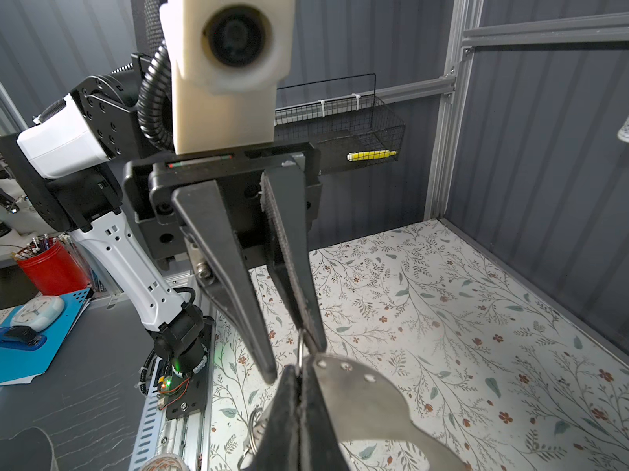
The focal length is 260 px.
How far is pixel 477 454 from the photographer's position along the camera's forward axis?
1.301 ft

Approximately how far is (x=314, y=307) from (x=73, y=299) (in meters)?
0.93

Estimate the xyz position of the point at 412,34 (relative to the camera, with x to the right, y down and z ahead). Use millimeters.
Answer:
(234, -452, 642)

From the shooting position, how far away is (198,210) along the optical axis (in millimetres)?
107

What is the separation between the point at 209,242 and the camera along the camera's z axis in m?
0.10

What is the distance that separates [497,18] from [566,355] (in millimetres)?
643

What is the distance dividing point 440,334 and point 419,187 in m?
0.47

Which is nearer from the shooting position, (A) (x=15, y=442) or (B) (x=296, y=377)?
(B) (x=296, y=377)

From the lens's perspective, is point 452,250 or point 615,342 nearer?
point 615,342

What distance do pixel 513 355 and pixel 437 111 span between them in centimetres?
58.9

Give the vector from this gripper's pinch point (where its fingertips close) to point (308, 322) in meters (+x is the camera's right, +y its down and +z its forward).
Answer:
(0.001, -0.018, 0.007)

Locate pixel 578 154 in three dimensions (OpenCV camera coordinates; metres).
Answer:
(0.483, -0.139, 0.507)

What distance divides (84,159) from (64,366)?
555 mm

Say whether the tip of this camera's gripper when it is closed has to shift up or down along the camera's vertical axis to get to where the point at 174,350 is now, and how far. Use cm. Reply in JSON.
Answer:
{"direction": "down", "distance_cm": 14.1}

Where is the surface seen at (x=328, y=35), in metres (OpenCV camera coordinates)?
(0.029, -0.423, 0.593)

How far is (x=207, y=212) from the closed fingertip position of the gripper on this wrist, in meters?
0.07

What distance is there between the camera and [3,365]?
57.4 cm

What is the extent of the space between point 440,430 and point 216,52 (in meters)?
0.53

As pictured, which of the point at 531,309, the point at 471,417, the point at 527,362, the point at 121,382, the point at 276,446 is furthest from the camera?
the point at 531,309

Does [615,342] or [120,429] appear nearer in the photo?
[120,429]

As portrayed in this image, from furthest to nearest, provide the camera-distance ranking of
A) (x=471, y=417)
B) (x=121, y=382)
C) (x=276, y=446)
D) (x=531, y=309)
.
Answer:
(x=531, y=309), (x=121, y=382), (x=471, y=417), (x=276, y=446)

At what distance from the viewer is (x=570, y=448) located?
395 mm

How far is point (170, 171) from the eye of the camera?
116 millimetres

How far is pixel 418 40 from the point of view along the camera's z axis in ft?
2.14

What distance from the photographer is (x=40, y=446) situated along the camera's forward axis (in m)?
0.45

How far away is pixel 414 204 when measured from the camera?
906 mm

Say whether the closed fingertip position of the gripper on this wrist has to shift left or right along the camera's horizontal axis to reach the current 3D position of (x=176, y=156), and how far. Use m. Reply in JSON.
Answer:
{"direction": "left", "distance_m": 0.063}
